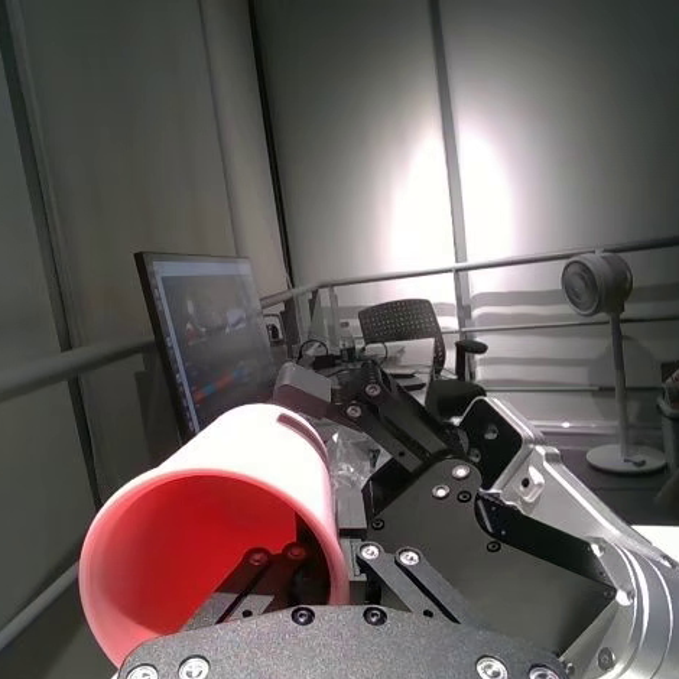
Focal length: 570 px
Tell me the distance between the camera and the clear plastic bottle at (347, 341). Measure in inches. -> Maybe 127.6 in.
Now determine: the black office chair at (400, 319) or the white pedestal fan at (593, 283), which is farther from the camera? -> The black office chair, by depth.
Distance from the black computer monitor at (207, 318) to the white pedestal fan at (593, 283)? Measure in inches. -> Close to 75.9 in.
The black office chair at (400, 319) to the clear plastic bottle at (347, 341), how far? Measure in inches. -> I'd say 18.4 in.
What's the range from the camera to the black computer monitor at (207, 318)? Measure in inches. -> Maybe 47.6 in.
